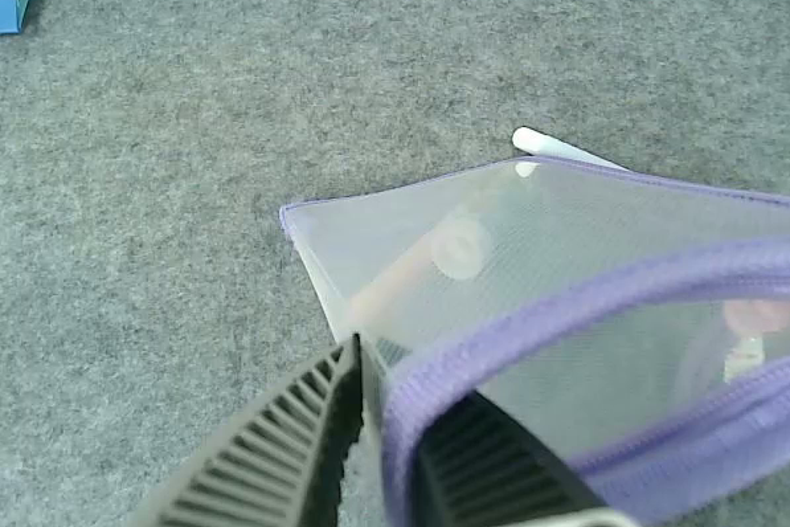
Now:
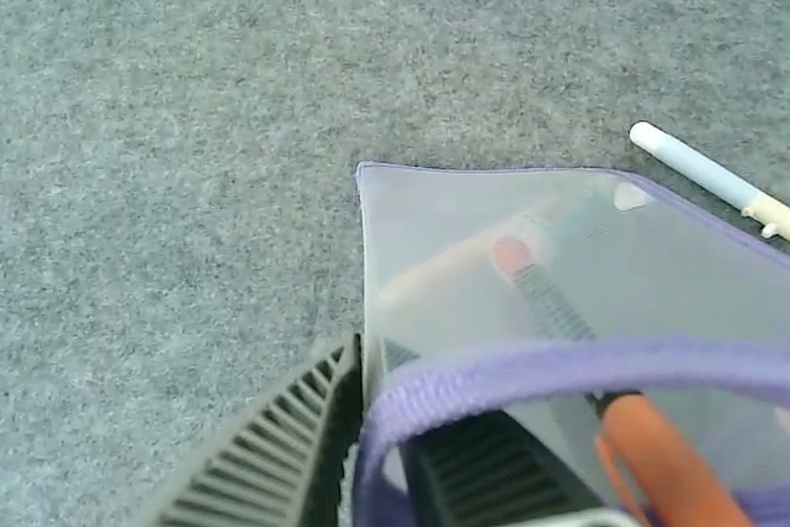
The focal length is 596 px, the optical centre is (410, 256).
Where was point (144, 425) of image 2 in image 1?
[83, 505]
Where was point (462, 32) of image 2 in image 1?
[344, 67]
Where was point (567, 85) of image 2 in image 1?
[449, 102]
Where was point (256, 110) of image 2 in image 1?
[154, 172]
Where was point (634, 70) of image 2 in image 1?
[510, 79]
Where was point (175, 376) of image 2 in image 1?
[107, 449]
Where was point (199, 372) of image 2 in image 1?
[131, 441]
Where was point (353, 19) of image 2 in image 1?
[238, 69]
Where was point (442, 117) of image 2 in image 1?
[336, 150]
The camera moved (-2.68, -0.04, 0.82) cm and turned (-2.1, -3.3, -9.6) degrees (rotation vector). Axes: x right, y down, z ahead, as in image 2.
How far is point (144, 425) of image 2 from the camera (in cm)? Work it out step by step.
Match in image 1: (83, 505)
Lens distortion: small
With the camera's turn undone = (83, 505) rotated by (2.1, 3.3, 9.6) degrees = (97, 420)
Parallax in x = 97 - 144 = -47 px
Pixels from centre = 97 - 410 = -313 px
Depth = (focal length × move right - pixels from centre × move ahead) / parallax = (596 × (-2.68) - (-313) × 0.82) / (-47) = (-1597.28 - (-256.66)) / (-47) = -1340.62 / (-47) = 28.5 cm
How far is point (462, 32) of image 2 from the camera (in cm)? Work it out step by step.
Match in image 1: (344, 67)
Lens distortion: small
With the camera's turn undone = (344, 67) rotated by (2.1, 3.3, 9.6) degrees = (412, 38)
Parallax in x = 412 - 462 = -50 px
Pixels from centre = 412 - 410 = 2 px
Depth = (focal length × move right - pixels from centre × move ahead) / parallax = (596 × (-2.68) - 2 × 0.82) / (-50) = (-1597.28 - 1.64) / (-50) = -1598.92 / (-50) = 32.0 cm
